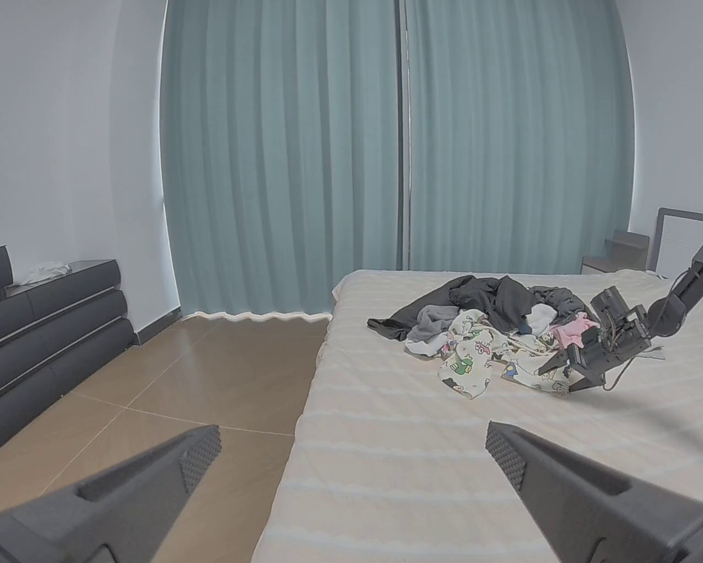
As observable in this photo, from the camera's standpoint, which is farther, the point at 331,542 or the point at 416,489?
the point at 416,489

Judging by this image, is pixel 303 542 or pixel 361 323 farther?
pixel 361 323

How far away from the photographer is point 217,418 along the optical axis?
1.008 metres

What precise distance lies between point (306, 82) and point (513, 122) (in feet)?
4.172

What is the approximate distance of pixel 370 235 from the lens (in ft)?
5.612

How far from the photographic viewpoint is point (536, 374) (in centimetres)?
53.6

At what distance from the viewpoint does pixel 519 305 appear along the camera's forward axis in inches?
26.53

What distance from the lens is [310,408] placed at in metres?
0.502

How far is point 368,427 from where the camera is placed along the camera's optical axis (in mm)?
449

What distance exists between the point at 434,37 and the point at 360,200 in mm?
1118

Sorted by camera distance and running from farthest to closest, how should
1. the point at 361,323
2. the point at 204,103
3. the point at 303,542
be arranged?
the point at 204,103, the point at 361,323, the point at 303,542

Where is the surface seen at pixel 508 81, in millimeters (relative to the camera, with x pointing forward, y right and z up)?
(1394, 952, 1224)

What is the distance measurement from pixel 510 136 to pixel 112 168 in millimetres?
2342

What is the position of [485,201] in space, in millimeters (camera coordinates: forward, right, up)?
(1607, 811, 491)

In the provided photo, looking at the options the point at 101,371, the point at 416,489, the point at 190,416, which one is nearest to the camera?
the point at 416,489

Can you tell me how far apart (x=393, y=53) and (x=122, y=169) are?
68.22 inches

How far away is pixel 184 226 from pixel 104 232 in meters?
0.540

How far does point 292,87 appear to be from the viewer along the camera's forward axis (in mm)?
1514

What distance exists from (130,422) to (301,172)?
156.2cm

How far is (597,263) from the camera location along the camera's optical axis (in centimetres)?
163.1

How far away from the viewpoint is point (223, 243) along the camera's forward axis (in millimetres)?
1828

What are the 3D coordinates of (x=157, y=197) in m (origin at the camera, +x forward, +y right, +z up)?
(1.672, -1.309, 0.575)

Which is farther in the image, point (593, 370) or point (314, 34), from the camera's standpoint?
point (314, 34)
